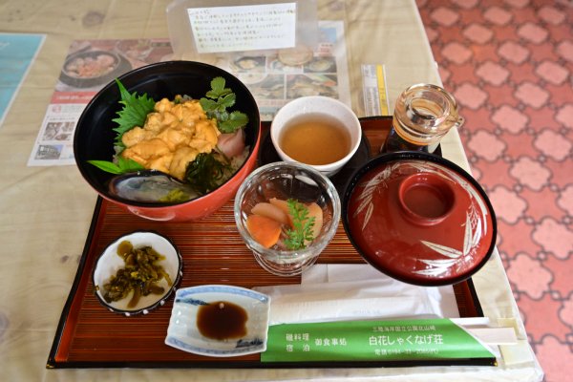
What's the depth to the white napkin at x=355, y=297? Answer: 41.8 cm
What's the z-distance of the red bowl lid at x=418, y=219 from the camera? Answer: 38.1 cm
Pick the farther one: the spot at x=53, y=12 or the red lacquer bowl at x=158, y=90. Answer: The spot at x=53, y=12
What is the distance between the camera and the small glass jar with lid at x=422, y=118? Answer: 44.2 cm
